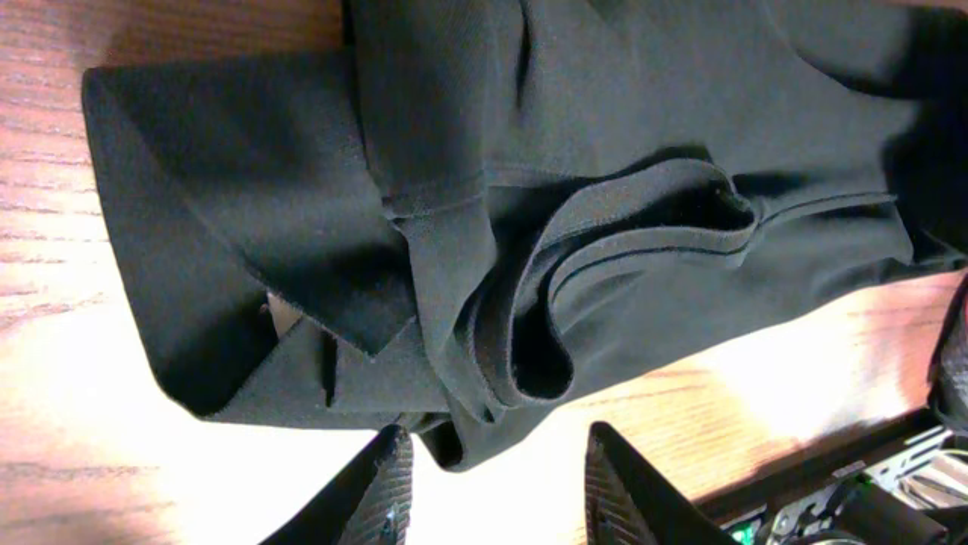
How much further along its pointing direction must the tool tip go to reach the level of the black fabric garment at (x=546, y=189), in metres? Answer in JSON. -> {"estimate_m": 0.112}
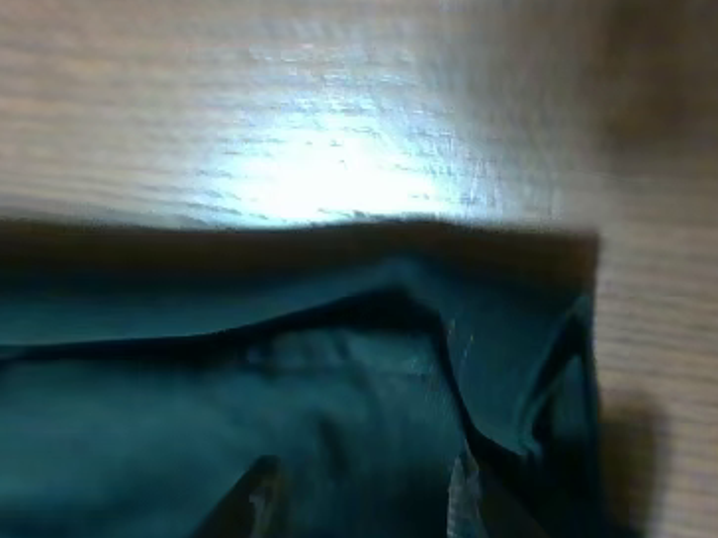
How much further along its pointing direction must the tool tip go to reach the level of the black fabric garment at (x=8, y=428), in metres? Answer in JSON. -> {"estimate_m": 0.076}
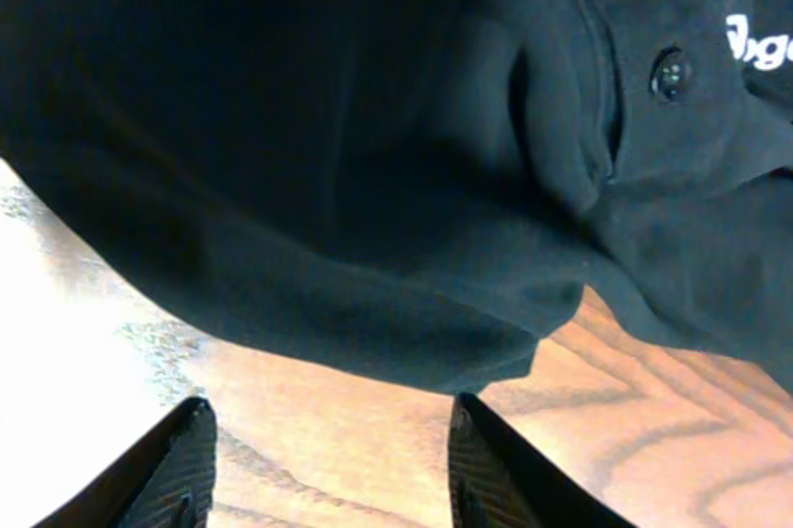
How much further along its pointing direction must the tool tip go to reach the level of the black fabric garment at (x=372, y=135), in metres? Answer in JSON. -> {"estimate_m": 0.063}
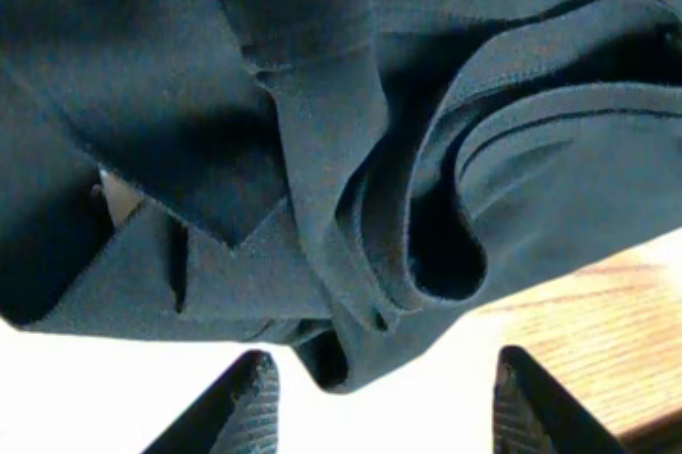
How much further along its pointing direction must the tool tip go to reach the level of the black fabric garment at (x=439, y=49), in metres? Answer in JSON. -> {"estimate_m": 0.106}
